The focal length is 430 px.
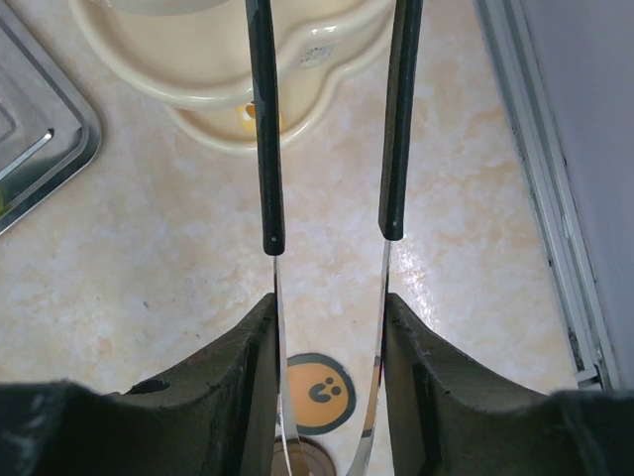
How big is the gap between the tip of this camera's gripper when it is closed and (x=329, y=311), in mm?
267

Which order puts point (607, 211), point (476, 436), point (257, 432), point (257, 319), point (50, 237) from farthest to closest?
point (50, 237), point (607, 211), point (257, 319), point (257, 432), point (476, 436)

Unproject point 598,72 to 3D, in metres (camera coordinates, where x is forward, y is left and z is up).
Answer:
(0.329, -0.228, 0.134)

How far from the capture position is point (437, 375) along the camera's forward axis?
0.258 feet

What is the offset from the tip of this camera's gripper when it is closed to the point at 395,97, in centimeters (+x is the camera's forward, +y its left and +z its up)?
(-2.6, -1.7, 6.2)

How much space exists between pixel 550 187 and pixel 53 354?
1.656 ft

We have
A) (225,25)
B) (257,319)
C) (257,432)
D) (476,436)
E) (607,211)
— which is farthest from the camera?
(607,211)

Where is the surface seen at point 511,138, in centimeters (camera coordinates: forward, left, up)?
(39.3, -18.5, 9.4)

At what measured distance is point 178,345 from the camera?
41.7 centimetres

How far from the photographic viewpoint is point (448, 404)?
6.0 cm

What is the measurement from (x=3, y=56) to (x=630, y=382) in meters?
0.677

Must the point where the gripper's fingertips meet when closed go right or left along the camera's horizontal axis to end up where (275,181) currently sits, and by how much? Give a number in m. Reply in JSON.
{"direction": "left", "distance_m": 0.018}

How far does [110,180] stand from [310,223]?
186mm

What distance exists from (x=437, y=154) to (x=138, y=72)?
0.258 m

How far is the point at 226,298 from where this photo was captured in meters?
0.411

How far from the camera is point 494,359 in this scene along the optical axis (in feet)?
1.357

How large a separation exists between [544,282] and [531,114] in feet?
0.534

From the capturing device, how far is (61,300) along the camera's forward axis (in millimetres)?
414

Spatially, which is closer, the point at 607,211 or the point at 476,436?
the point at 476,436

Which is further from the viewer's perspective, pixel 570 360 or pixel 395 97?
pixel 570 360

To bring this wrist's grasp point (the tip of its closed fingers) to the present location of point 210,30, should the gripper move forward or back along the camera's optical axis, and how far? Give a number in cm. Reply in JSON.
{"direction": "forward", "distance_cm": 11.1}

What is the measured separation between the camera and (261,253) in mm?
407

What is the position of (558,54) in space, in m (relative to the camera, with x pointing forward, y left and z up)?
(0.373, -0.219, 0.167)

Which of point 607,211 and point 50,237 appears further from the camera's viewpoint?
point 50,237

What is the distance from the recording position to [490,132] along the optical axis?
39.2 centimetres

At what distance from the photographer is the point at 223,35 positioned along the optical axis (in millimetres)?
260

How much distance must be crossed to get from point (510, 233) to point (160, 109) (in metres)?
0.345
